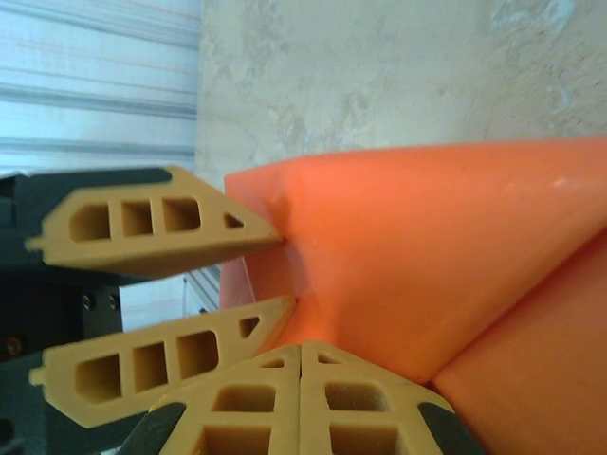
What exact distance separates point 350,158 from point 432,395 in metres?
0.055

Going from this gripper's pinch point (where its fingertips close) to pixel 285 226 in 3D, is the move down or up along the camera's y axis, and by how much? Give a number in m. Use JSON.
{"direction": "up", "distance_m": 0.034}

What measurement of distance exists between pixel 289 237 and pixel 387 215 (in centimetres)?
4.1

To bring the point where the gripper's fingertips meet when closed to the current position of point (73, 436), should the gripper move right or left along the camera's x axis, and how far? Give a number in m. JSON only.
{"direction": "left", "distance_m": 0.054}

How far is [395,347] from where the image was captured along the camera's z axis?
0.075 m

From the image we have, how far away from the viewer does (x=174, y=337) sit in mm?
97

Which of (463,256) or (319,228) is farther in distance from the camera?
(319,228)

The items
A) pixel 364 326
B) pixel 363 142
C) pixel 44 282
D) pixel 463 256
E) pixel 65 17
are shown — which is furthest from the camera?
pixel 65 17

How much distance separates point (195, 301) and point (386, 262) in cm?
68.0

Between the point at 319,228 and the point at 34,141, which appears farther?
the point at 34,141

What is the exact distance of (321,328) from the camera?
0.097 meters

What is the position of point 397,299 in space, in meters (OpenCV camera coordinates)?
(0.019, 0.015, 0.074)

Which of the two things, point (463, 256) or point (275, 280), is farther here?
point (275, 280)

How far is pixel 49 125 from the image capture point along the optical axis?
21.98 inches

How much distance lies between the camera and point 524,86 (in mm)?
196

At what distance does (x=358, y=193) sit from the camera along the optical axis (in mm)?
84

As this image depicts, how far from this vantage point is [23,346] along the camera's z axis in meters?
0.104

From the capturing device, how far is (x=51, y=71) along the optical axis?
0.539 m

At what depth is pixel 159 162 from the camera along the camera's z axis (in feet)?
2.164

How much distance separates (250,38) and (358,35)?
7.88 inches

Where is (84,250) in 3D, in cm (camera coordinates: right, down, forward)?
(-5.7, 0.7, 9.8)

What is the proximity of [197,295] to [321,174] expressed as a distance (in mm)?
649

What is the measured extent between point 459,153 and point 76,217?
0.315ft

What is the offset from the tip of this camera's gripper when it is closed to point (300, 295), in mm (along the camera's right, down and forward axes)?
(-1, -14, 13)

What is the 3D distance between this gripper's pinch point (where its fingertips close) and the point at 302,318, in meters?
0.014

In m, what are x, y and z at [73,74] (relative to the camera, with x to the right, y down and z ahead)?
(-0.341, -0.226, 0.554)

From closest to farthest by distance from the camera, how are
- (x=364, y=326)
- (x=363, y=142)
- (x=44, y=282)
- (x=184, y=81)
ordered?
(x=364, y=326), (x=44, y=282), (x=363, y=142), (x=184, y=81)
